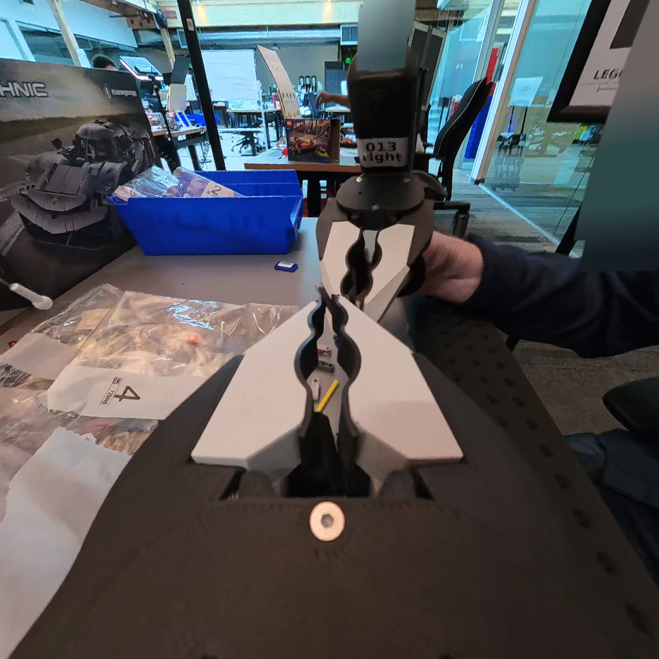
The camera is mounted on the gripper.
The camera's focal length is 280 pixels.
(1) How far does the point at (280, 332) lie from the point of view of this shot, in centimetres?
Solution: 10.6 centimetres.
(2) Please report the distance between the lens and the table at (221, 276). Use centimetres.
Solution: 45.2 centimetres.
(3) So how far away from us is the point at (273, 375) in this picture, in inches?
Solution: 3.4 inches.
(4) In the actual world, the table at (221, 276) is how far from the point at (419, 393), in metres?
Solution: 0.437 metres.
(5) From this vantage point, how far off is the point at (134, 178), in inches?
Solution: 19.7 inches.
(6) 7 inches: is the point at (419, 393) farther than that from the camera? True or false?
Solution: False.
